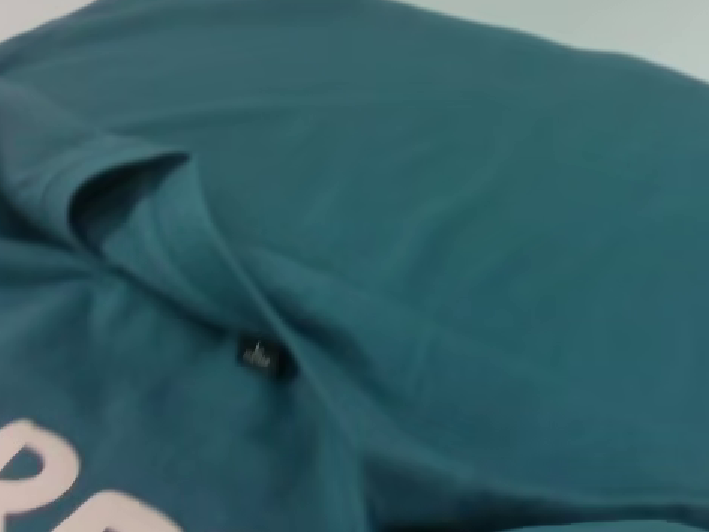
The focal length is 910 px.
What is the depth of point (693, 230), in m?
0.410
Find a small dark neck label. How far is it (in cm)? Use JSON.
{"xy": [267, 355], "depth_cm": 33.6}
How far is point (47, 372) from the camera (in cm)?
32.0
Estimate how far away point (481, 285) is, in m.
0.376
